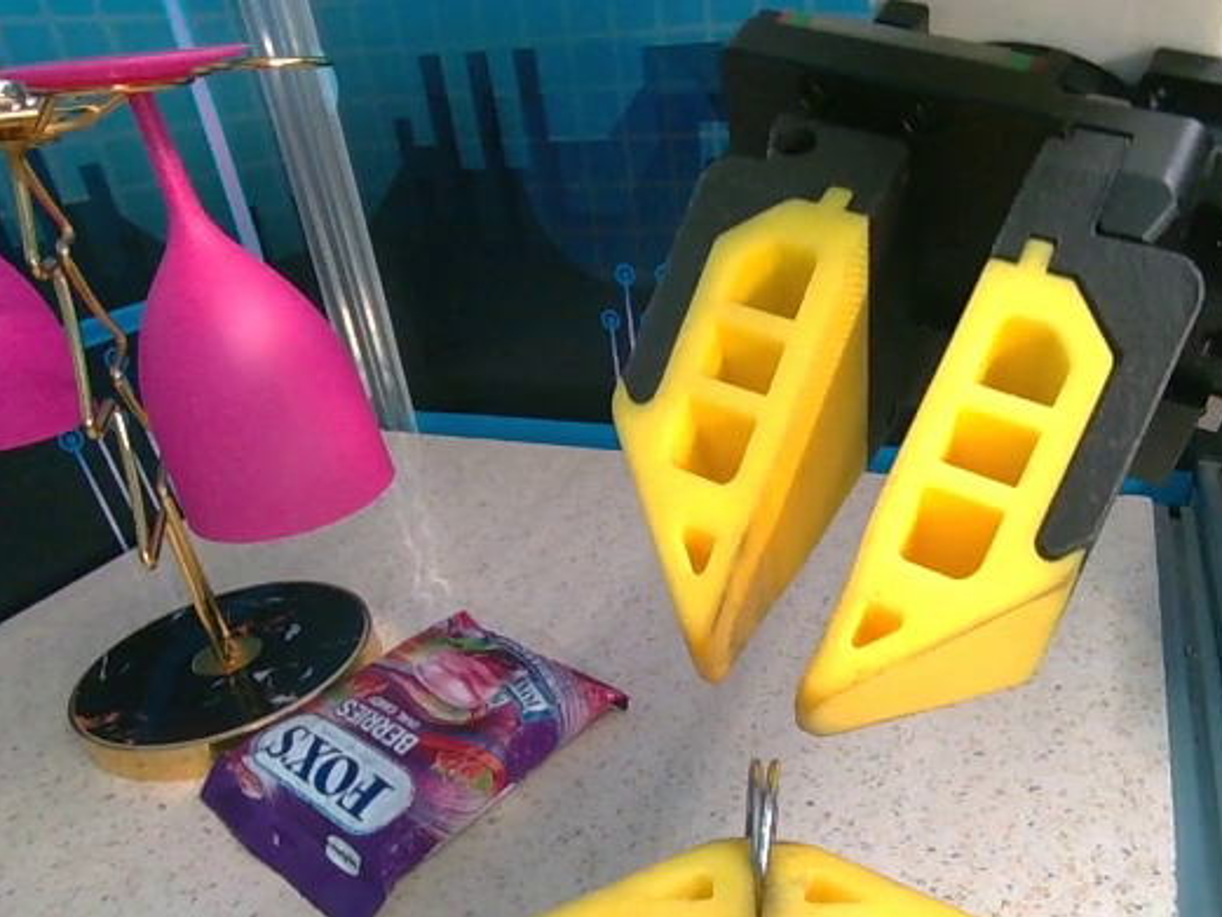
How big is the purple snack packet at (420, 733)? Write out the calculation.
Actual span: about 15.0 cm
Edges: (268, 864), (521, 647)
Span in the image = sqrt((521 - 268)^2 + (864 - 647)^2) = 333 px
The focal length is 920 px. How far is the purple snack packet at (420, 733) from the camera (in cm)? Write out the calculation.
Distance from the camera = focal length * actual span / span in the image = 920 * 15.0 / 333 = 41.4 cm
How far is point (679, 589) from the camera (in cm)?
11.9
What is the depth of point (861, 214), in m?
0.123
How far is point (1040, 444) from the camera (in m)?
0.109
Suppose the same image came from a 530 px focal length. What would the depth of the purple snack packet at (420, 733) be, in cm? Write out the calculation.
Distance from the camera = focal length * actual span / span in the image = 530 * 15.0 / 333 = 23.9 cm
